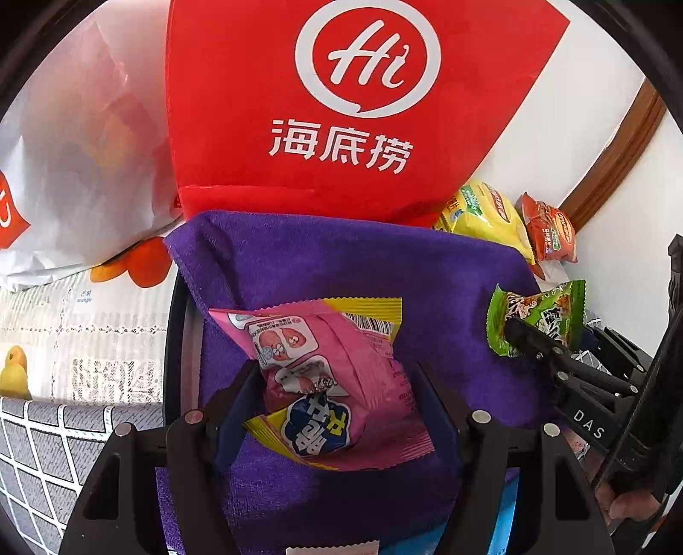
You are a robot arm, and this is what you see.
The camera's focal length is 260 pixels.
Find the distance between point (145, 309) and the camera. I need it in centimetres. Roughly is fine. 15 cm.
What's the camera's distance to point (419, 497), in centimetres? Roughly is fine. I'd estimate 12 cm.
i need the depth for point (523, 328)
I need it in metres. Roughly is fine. Depth: 0.14 m.
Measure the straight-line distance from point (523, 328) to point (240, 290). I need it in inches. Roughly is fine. roughly 8 in
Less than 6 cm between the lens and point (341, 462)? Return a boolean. false
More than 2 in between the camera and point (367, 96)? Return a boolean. true
